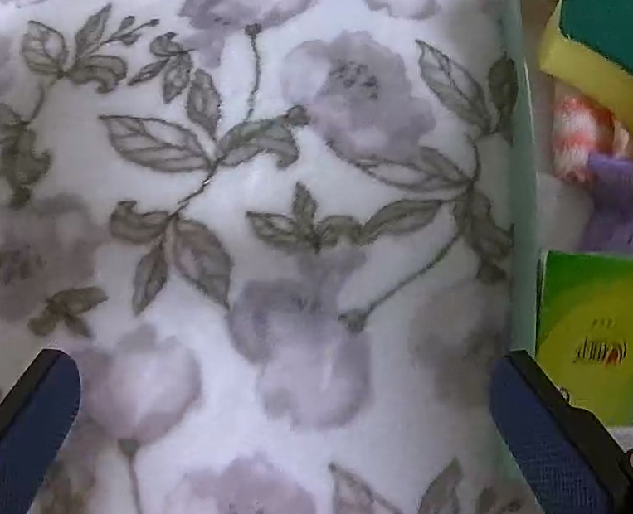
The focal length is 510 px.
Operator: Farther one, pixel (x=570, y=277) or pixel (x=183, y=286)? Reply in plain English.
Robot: Pixel (x=183, y=286) is the more distant one.
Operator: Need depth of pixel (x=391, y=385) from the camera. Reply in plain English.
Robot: The camera is 187 millimetres from pixel (x=391, y=385).
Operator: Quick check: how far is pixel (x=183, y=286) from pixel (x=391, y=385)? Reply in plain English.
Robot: That's roughly 89 millimetres.
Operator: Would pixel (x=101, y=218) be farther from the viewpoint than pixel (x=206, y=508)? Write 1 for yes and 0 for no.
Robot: 1
